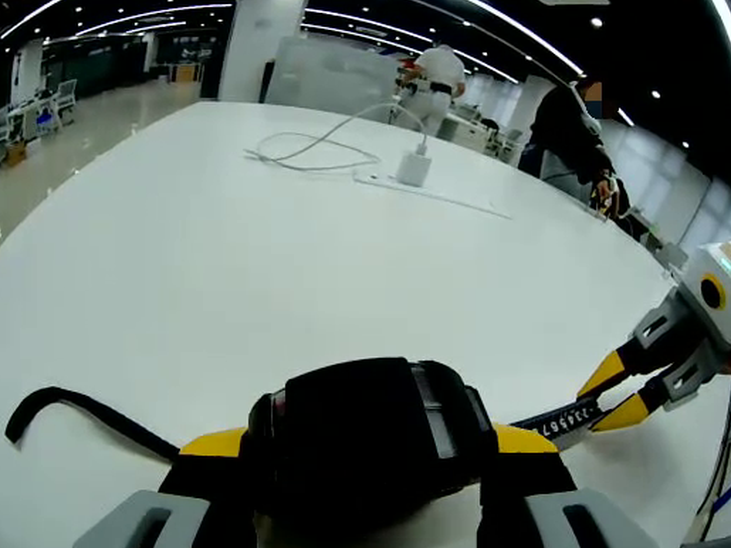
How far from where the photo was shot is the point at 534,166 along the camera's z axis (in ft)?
4.05

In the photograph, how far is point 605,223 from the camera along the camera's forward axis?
3.408 feet

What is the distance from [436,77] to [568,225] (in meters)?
2.30

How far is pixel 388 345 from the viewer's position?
0.20 metres

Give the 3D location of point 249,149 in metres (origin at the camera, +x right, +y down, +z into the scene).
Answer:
(-0.191, -0.205, 0.439)

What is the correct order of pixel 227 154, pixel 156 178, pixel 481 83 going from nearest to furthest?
pixel 156 178
pixel 227 154
pixel 481 83

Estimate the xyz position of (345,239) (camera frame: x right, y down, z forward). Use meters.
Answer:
(-0.019, -0.034, 0.293)

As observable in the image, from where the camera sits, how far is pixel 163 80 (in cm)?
370.0

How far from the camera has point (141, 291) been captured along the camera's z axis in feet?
0.58

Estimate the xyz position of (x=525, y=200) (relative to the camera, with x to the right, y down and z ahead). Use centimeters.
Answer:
(40.4, -19.2, 67.3)

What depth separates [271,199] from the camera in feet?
1.05

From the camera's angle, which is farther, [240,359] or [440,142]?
[440,142]

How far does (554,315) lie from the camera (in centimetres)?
28.8

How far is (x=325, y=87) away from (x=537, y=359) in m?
1.04

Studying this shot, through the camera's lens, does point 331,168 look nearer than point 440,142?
Yes

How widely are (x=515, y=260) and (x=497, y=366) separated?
0.21 m

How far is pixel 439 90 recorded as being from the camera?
234.4 cm

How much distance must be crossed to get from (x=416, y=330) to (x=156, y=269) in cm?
21.0

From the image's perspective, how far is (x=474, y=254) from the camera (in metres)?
0.34

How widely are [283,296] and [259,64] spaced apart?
4808mm

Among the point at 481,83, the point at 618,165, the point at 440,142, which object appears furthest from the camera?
the point at 481,83

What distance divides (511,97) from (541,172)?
5.61m

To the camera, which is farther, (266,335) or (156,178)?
(156,178)
